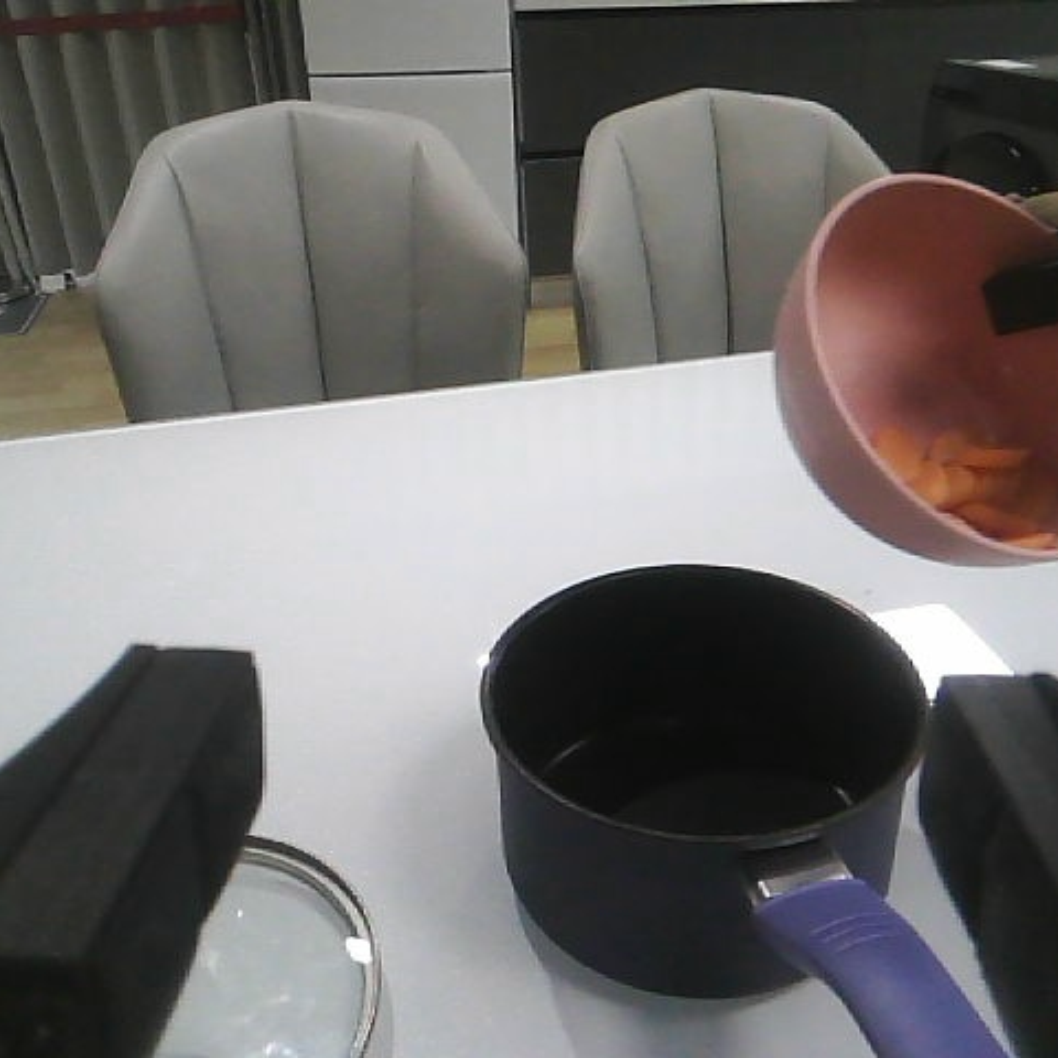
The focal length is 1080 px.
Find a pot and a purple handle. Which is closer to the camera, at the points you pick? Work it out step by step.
Pot: at (708, 728), depth ≈ 51.2 cm
Purple handle: at (829, 926), depth ≈ 31.1 cm
Comparison: 31.1 < 51.2
Closer: purple handle
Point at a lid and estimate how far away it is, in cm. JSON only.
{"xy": [285, 970], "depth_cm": 41.0}
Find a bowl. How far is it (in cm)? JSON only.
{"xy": [893, 362], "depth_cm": 38.7}
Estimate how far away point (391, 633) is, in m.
0.603
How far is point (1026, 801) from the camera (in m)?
0.090
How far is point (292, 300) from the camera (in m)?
1.345
